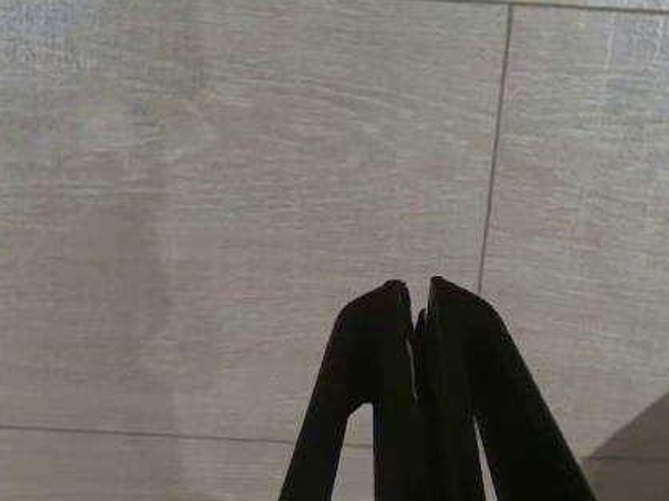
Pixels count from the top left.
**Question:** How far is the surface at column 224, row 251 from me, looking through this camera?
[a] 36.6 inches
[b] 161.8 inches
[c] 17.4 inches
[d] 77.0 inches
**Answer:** c

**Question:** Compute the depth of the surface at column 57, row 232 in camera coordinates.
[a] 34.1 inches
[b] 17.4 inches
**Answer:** b

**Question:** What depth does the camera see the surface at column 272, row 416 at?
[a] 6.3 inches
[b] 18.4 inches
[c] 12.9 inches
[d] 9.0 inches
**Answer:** b

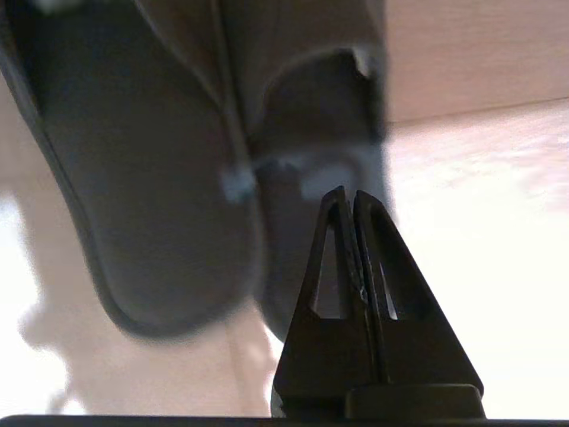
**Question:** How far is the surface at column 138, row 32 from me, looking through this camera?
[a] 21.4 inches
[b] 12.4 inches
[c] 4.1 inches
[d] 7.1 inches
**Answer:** d

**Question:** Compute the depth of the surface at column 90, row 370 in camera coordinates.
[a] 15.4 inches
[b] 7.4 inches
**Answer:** b

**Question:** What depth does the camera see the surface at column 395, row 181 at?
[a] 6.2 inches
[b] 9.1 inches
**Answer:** b

